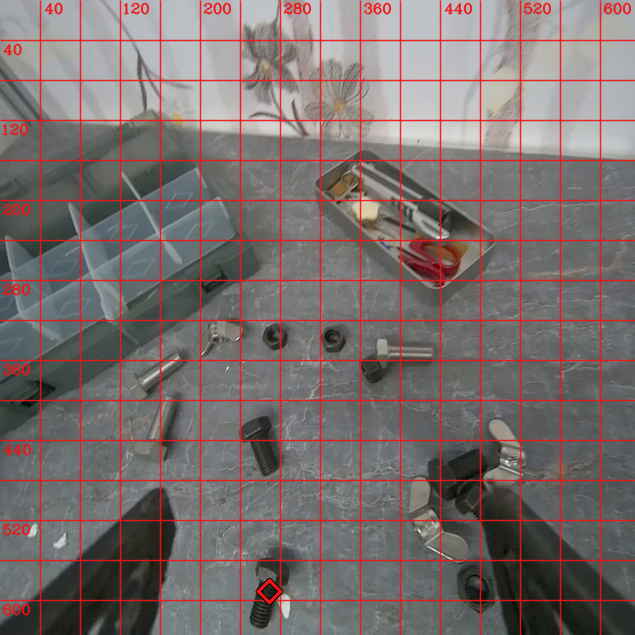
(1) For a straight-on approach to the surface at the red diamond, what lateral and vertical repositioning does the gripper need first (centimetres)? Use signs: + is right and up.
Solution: [-3.7, -18.5]
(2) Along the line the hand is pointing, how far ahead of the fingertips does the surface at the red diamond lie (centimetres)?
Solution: 7.4
